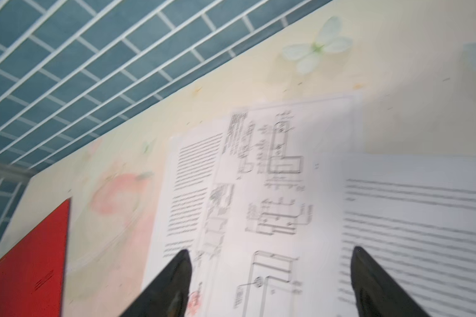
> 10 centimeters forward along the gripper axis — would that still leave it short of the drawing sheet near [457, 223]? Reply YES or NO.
NO
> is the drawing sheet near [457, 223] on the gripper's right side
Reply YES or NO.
YES
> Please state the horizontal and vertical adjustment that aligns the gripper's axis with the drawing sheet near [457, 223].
16.0 centimeters to the right / 5.1 centimeters down
